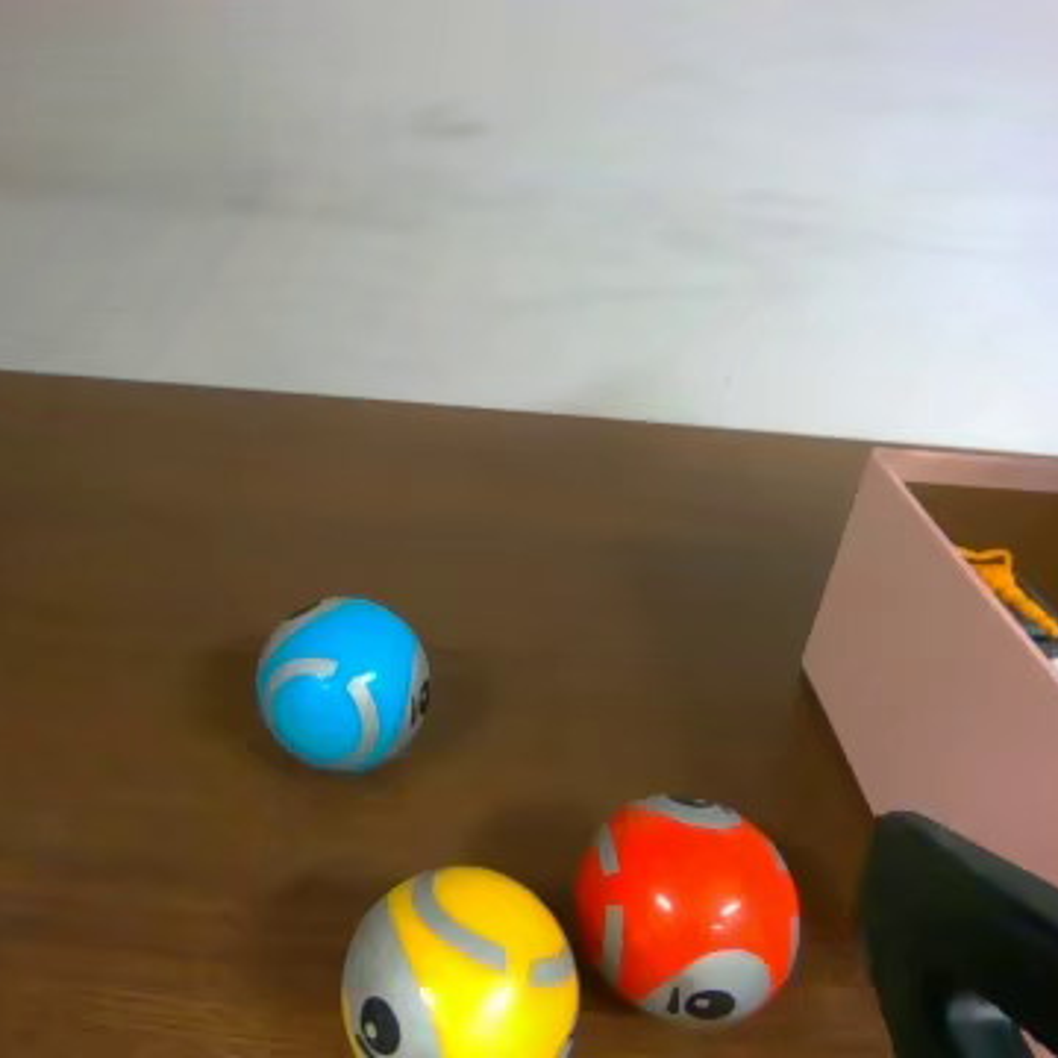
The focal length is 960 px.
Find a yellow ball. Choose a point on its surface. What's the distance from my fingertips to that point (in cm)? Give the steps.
Where the fingertips would meet: at (403, 869), depth: about 9.5 cm
Yellow ball: at (459, 988), depth: about 21.8 cm
Ahead = object depth - fingertip depth = 21.8 - 9.5 = 12.3 cm
Right of the fingertips: about 1.2 cm
Down from the fingertips: about 7.1 cm
Total distance = sqrt(ahead^2 + right^2 + down^2) = sqrt(12.3^2 + 1.2^2 + 7.1^2) = 14.3 cm
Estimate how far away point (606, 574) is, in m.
0.468
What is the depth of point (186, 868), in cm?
30.6
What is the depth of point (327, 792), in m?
0.336
